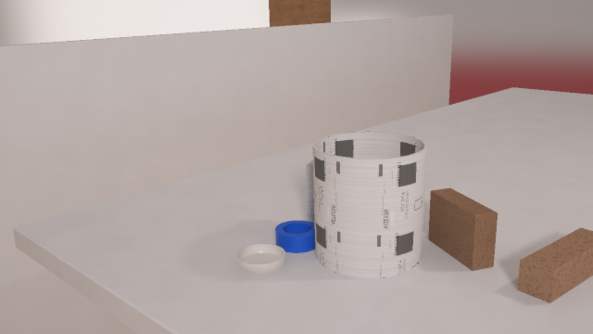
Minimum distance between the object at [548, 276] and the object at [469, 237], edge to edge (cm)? approximately 4.1 cm
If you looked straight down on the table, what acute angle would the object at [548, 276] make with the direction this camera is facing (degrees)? approximately 51 deg
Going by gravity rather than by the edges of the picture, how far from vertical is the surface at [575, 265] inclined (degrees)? approximately 1 deg
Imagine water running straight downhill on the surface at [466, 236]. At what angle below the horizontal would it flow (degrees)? approximately 90 deg
